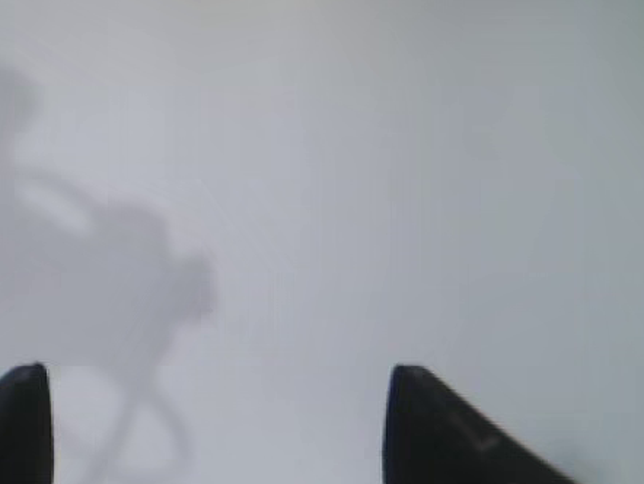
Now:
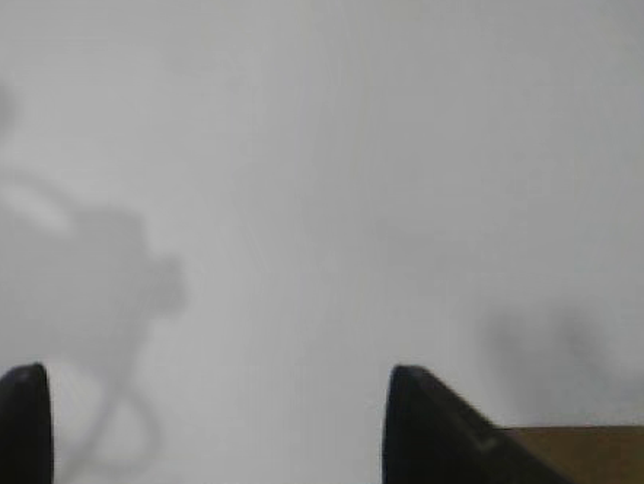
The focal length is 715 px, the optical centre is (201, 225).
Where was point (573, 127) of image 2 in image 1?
[570, 257]
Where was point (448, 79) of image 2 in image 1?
[423, 208]
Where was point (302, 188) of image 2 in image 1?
[258, 350]
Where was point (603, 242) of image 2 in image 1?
[611, 395]
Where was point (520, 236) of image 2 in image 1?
[514, 394]
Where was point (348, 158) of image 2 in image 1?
[311, 310]
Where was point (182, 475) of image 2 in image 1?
out of view
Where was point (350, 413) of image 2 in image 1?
out of view
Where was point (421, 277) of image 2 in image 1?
hidden
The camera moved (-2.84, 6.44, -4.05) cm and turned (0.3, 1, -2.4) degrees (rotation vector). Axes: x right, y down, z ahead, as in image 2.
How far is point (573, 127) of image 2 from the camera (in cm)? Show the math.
Match in image 1: (570, 257)
Lens distortion: small
With the camera's turn undone = (570, 257) rotated by (-0.3, -1, 2.4) degrees = (553, 275)
Shift in y = 275 - 127 = 148 px
Pixels from centre = 275 - 225 = 50 px
Depth = (focal length × move down - pixels from centre × move ahead) / shift = (715 × 6.44 - 50 × (-4.05)) / 148 = (4604.6 - (-202.5)) / 148 = 4807.1 / 148 = 32.5 cm
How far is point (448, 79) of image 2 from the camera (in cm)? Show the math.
Match in image 1: (423, 208)
Lens distortion: small
With the camera's turn undone = (423, 208) rotated by (-0.3, -1, 2.4) degrees = (410, 221)
Shift in y = 221 - 79 = 142 px
Pixels from centre = 221 - 225 = -4 px
Depth = (focal length × move down - pixels from centre × move ahead) / shift = (715 × 6.44 - (-4) × (-4.05)) / 142 = (4604.6 - 16.2) / 142 = 4588.4 / 142 = 32.3 cm
